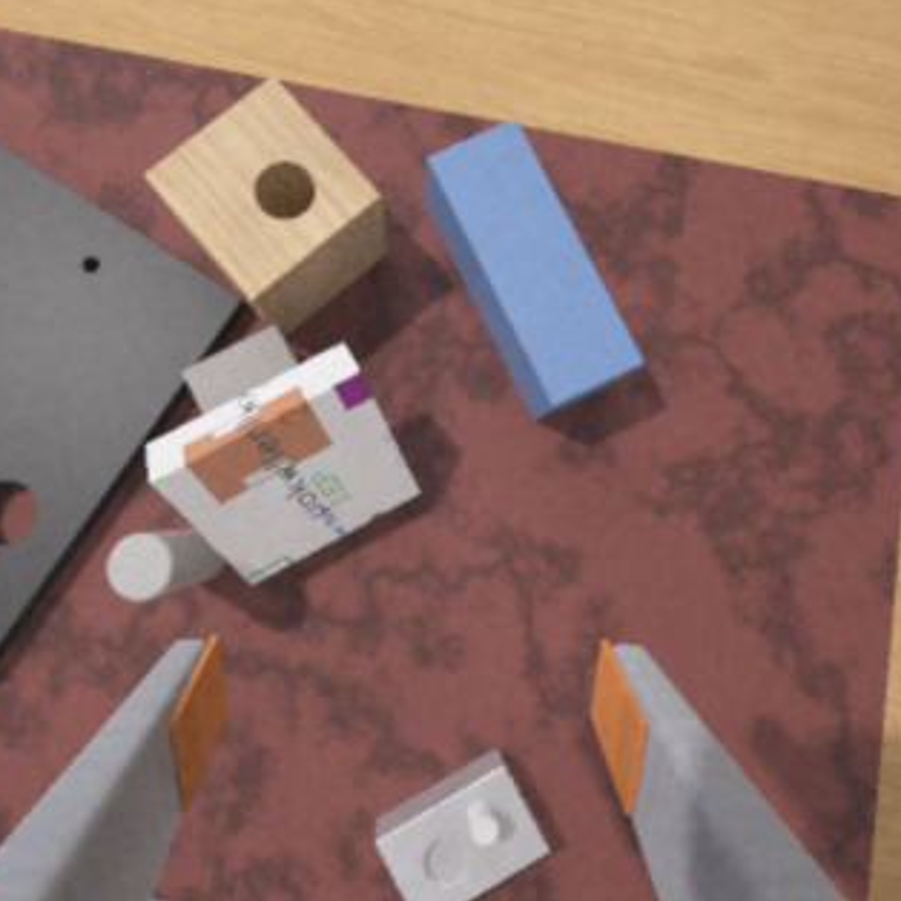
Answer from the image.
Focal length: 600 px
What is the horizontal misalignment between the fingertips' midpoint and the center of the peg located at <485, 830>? 9.9 cm.
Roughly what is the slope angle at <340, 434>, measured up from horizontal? 48°.
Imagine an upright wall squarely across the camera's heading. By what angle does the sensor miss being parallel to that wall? 83°.
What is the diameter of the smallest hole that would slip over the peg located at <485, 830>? 1.0 cm.
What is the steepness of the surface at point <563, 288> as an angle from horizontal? 0°.
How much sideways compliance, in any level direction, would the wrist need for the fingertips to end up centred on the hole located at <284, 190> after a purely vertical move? 16.2 cm.
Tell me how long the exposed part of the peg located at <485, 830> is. 1.4 cm.
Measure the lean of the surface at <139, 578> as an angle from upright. 90°.
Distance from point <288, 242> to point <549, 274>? 10.7 cm.
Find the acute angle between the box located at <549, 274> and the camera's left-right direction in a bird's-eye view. 64°.
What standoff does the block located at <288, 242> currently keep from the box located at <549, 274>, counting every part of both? 2.8 cm.
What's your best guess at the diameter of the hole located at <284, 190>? 2.5 cm.
